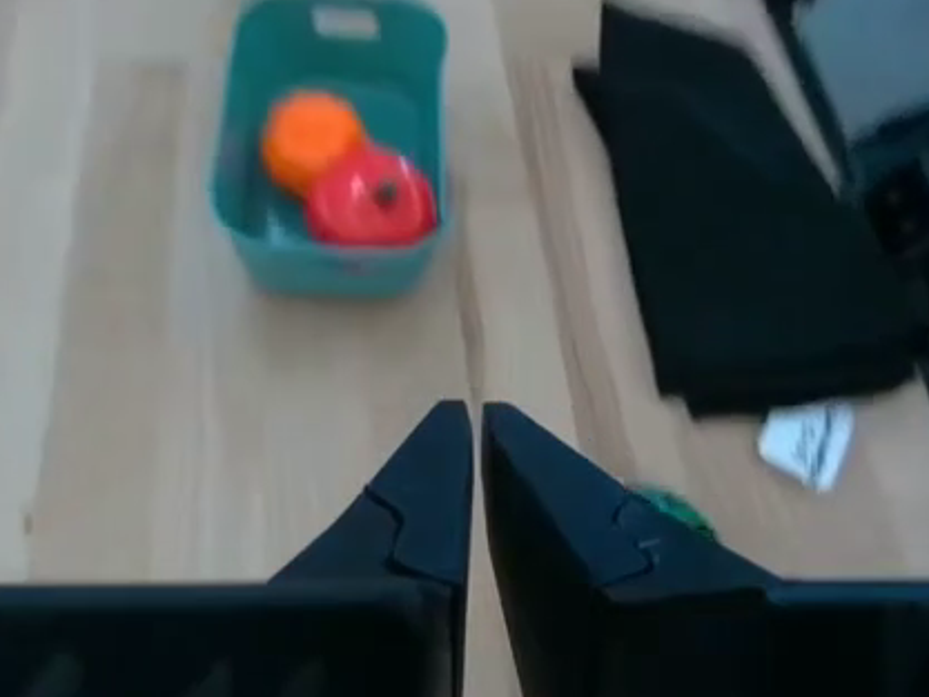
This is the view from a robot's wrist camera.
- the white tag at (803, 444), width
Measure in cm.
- 4.2 cm
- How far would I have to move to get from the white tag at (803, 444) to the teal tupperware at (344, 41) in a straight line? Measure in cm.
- 29.5 cm
